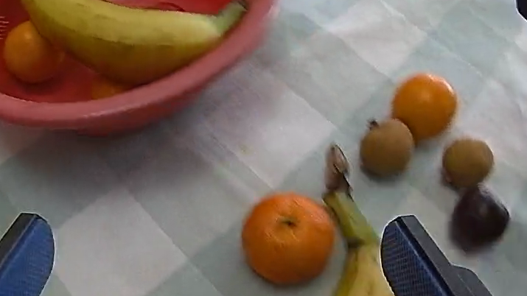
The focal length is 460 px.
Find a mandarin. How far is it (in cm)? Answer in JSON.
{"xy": [287, 237], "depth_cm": 17.6}
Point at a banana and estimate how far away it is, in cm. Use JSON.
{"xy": [120, 38], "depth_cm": 20.4}
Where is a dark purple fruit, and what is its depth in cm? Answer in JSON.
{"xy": [479, 215], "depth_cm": 18.1}
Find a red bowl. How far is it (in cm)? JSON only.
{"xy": [113, 108], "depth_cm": 18.2}
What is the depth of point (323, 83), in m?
0.263
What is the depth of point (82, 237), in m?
0.207
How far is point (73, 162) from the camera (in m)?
0.235
